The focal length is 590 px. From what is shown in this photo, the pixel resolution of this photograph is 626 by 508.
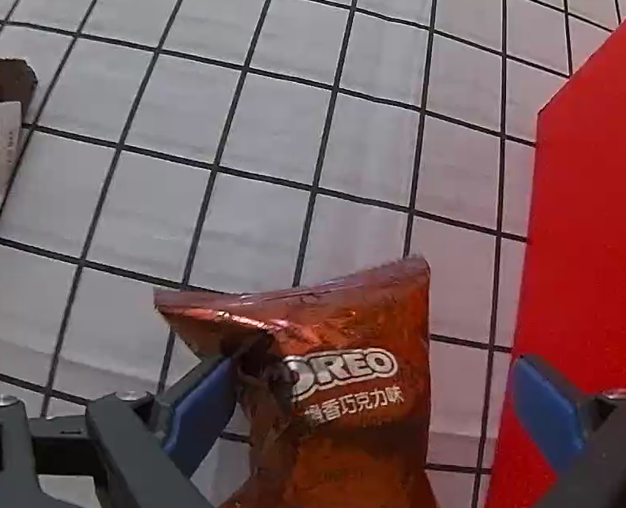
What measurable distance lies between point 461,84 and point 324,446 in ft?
0.593

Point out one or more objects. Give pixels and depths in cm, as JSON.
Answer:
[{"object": "orange-brown Oreo packet", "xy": [350, 376], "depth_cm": 13.3}, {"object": "red cardboard box", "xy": [618, 250], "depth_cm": 16.0}]

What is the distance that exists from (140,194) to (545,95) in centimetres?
18.7

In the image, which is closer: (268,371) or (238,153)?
(268,371)

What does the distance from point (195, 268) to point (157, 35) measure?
4.07 inches

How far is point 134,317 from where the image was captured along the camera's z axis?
196 millimetres

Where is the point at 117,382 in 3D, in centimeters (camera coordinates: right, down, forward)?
(-6.6, 4.3, 18.9)

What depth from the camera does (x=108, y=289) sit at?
7.79 inches

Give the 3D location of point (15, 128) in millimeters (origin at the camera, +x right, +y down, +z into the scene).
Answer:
(-110, -44, 194)

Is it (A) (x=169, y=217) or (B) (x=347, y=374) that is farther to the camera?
(A) (x=169, y=217)

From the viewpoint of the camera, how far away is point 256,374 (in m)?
0.139

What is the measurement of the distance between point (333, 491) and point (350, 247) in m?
0.105

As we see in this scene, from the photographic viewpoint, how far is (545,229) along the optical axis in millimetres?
215

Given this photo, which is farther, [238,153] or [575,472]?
[238,153]

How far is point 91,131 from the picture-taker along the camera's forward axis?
0.214 meters

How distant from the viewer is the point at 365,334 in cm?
13.7

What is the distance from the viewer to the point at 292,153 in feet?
0.739

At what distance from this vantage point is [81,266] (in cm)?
19.8
